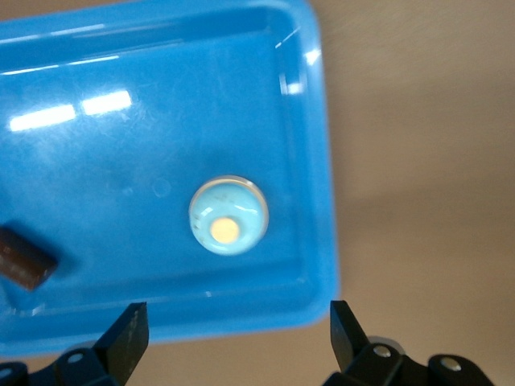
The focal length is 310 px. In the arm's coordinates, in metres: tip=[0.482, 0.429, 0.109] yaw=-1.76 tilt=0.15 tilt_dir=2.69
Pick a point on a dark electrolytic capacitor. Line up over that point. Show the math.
Dark electrolytic capacitor: pixel (26, 264)
Where the gripper would land: (248, 244)
Gap right in the image ≈ -0.194 m
Gap up in the image ≈ -0.027 m
Image right, in the arm's axes = (cos(yaw), sin(yaw)) = (cos(-1.76), sin(-1.76)) = (-0.188, -0.982)
Image up, in the arm's axes = (-sin(yaw), cos(yaw)) = (0.982, -0.188)
Move = gap right × image right + gap up × image up = -0.194 × (-0.188, -0.982) + (-0.027) × (0.982, -0.188) = (0.010, 0.196) m
Target = tip + move = (0.482, 0.429) + (0.010, 0.196) = (0.492, 0.625) m
Length of the move = √(0.010² + 0.196²) = 0.196 m
Lined up to begin with (within 0.02 m)? 0.196 ≥ 0.02, so no
